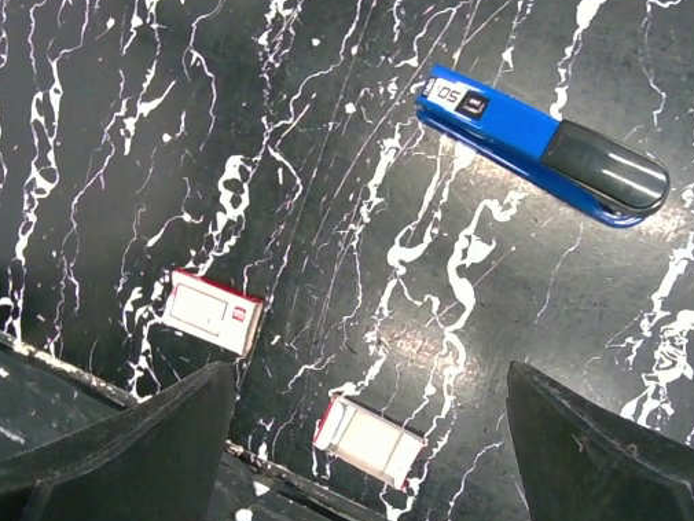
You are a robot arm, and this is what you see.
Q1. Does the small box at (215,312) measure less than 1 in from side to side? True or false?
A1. False.

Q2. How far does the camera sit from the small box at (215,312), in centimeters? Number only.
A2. 38.1

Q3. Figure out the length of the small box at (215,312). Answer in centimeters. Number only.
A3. 6.9

